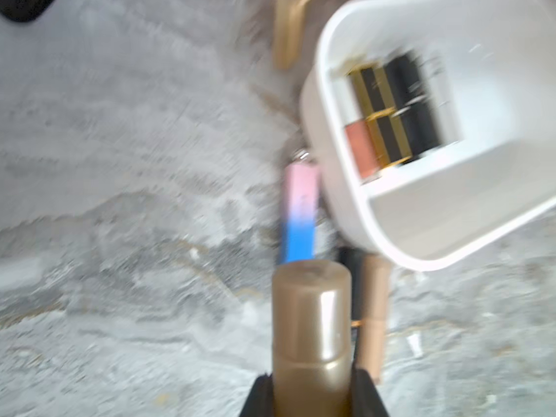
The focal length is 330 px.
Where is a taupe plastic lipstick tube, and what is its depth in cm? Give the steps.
Pixel: (311, 284)
Endpoints: (273, 373), (350, 373)
Apparent span = 350 - 273 = 77 px
True span ~ 1.9 cm
Depth = focal length * true span / apparent span = 330 * 1.9 / 77 = 8.1 cm
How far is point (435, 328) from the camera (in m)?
0.269
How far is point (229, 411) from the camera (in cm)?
20.5
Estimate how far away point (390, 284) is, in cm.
25.8
